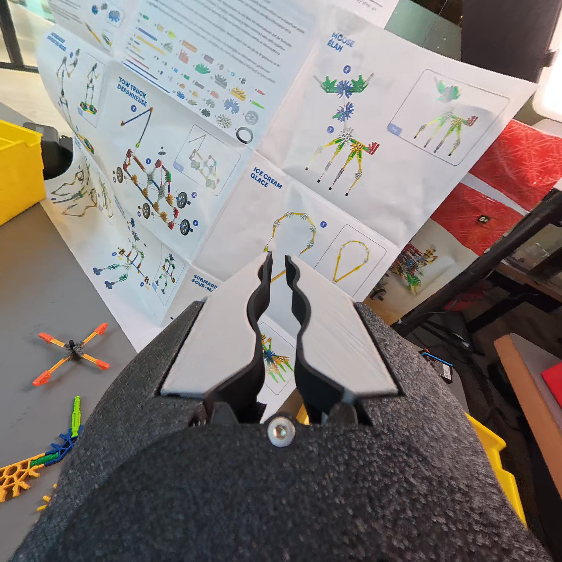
| distance camera to the cross assembly at [73, 352] | 0.254 meters |
| farthest of the instruction sheet at [212, 121] and the surface at [432, 71] | the instruction sheet at [212, 121] |
| deeper of the surface at [76, 428] and the surface at [557, 197] | the surface at [557, 197] |
| the surface at [105, 116] depth (from camera) | 0.282 meters |
| range to the surface at [505, 192] | 0.206 meters |
